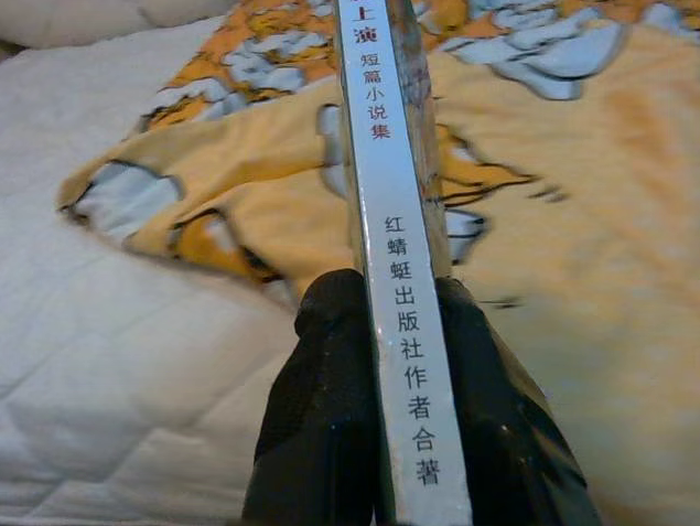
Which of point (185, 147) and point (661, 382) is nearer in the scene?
point (661, 382)

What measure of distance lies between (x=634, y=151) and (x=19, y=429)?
57.3 centimetres

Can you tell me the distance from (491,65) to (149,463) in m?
0.55

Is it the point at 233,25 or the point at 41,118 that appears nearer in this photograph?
the point at 41,118

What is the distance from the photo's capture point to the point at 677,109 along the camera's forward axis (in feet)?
1.27

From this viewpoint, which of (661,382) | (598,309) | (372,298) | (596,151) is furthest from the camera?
(596,151)

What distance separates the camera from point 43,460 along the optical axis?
1.208ft

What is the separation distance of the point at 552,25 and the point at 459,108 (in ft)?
0.82

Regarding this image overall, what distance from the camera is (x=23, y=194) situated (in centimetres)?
60.0

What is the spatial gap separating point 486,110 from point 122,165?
0.39 metres

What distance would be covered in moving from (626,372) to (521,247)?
4.69 inches

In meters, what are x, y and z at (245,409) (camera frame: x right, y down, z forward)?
(-0.078, 0.109, 0.335)

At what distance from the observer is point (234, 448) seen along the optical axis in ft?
1.10

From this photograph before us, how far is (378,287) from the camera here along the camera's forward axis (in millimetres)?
66

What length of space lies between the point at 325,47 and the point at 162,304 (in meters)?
0.59

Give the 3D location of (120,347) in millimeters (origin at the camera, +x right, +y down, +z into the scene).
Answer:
(-193, 72, 378)

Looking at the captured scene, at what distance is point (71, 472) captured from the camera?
36.7 cm

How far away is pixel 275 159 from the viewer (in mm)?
422

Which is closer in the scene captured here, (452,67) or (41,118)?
(452,67)

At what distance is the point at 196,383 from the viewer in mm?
349

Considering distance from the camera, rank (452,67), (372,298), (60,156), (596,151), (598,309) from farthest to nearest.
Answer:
(60,156), (452,67), (596,151), (598,309), (372,298)

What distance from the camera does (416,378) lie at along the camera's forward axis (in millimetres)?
61

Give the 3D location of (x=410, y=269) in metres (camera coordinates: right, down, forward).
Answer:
(0.009, 0.001, 0.067)
